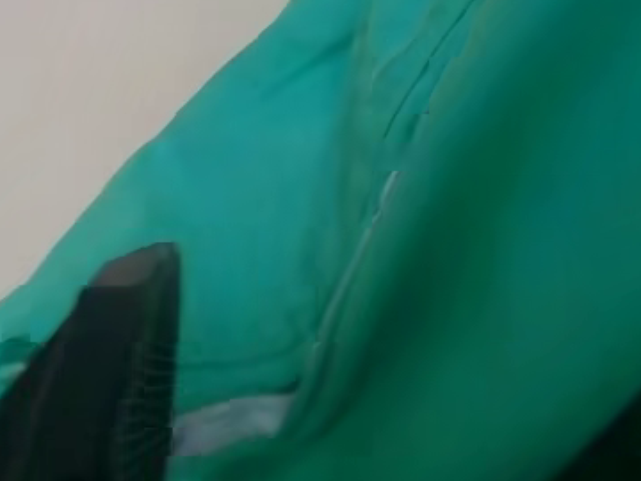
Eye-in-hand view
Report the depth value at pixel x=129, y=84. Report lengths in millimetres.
About 192 mm
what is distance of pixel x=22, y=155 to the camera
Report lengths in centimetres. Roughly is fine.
About 19 cm
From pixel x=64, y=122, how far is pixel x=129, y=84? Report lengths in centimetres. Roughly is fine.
About 2 cm
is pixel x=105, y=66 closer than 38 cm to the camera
Yes
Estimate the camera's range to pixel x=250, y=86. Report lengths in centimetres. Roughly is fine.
About 17 cm
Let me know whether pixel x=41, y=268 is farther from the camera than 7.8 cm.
Yes
